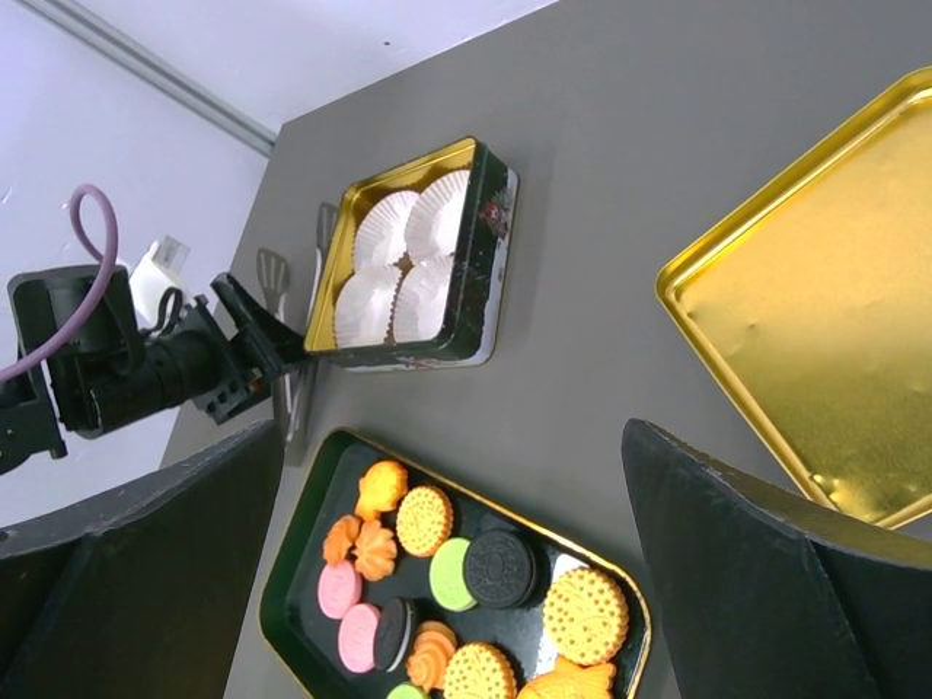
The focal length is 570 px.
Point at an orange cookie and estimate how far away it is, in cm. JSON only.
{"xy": [425, 513], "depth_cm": 39.7}
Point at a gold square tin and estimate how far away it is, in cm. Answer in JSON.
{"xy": [801, 299], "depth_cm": 29.1}
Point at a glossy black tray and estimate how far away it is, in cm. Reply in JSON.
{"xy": [299, 632], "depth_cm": 46.1}
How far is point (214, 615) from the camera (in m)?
0.108
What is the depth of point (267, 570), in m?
0.522
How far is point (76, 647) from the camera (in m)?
0.069
